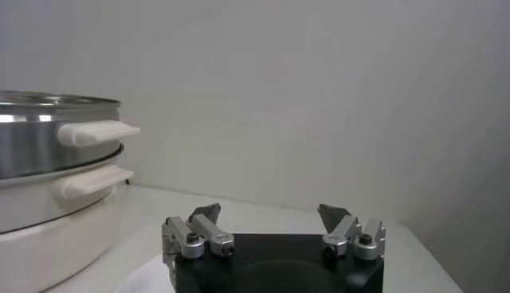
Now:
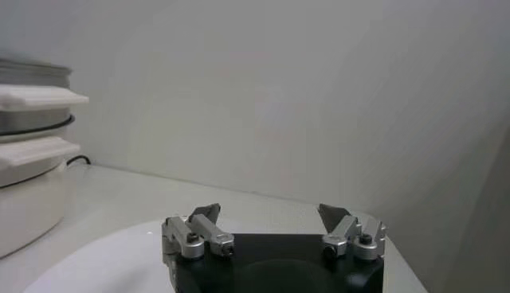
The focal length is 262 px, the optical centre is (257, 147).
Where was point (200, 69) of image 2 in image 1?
[230, 92]
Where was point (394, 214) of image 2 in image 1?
[429, 227]
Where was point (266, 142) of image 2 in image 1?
[296, 159]
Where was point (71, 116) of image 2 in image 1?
[121, 145]
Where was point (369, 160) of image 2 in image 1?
[400, 173]
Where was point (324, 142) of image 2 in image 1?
[354, 157]
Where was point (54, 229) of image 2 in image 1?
[108, 250]
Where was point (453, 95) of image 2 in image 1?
[484, 105]
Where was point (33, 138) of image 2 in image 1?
[95, 167]
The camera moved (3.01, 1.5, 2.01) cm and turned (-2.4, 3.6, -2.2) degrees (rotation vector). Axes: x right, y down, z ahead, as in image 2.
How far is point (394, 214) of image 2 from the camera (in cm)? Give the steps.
Same point in image 1: (429, 227)
Lens distortion: small
Without the rotation = (429, 227) rotated by (2.4, -3.6, 2.2) degrees = (402, 218)
Shift in x = 402 - 394 = 8 px, too small to triangulate
Depth by eye ~ 57.9 cm
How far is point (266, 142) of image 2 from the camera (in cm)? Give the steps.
Same point in image 1: (296, 159)
Lens distortion: small
Without the rotation = (296, 159) rotated by (2.4, -3.6, 2.2) degrees = (279, 149)
Shift in x = 279 - 266 = 13 px
Pixels from centre = 279 - 257 = 22 px
Depth = (focal length * move right - pixels from centre * move ahead) / shift = (262 * 3.01 - 22 * 2.01) / 13 = (788.62 - 44.22) / 13 = 744.4 / 13 = 57.3 cm
